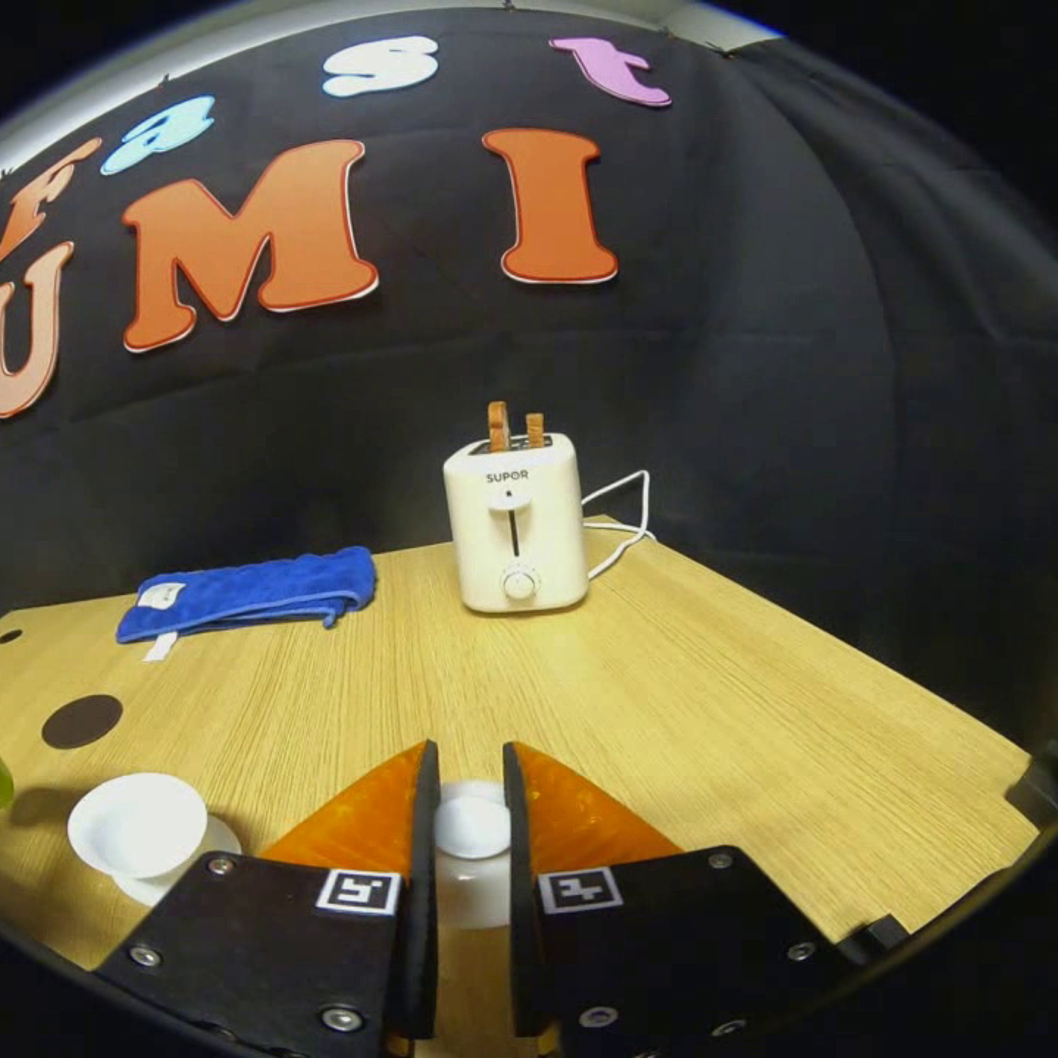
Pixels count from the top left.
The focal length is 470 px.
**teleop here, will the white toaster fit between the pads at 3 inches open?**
nope

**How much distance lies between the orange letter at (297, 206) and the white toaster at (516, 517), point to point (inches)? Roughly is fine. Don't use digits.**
twenty-two inches

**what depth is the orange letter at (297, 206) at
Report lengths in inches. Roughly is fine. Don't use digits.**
eighteen inches

